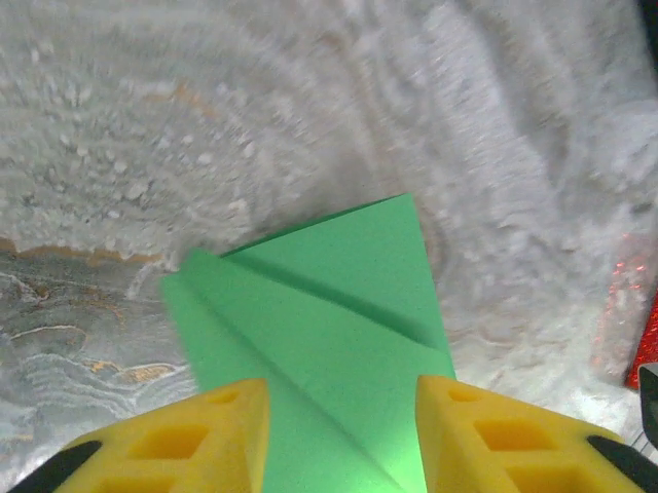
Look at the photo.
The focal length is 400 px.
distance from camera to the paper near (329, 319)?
around 5.8 inches
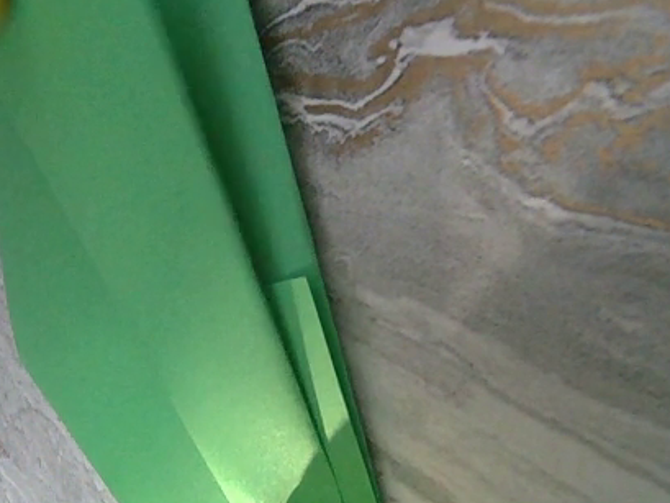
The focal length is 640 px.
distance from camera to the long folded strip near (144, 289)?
around 4.1 inches
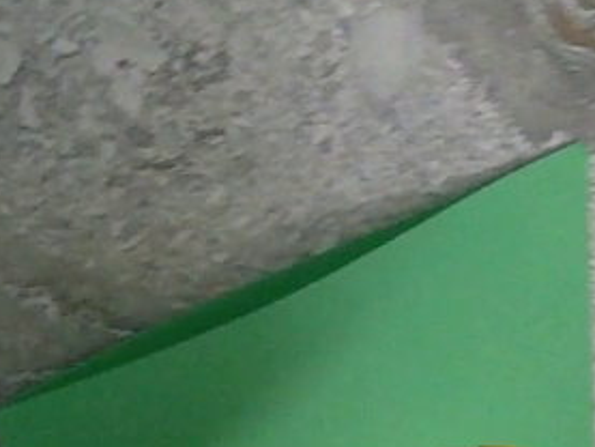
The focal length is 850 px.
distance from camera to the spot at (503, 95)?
around 5.0 inches
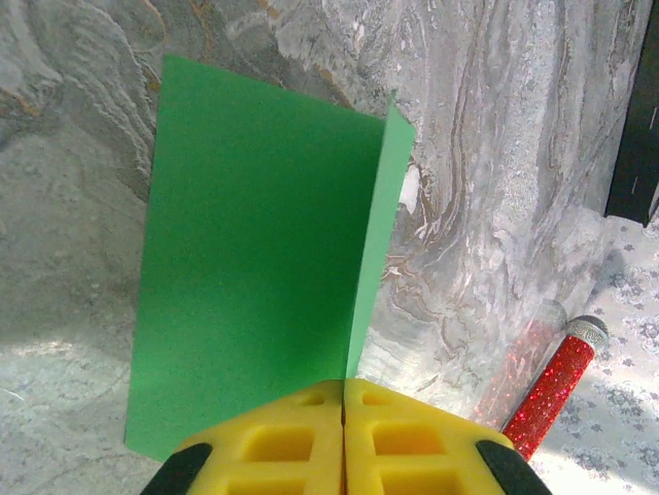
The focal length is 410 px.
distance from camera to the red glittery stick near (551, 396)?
around 19.4 inches
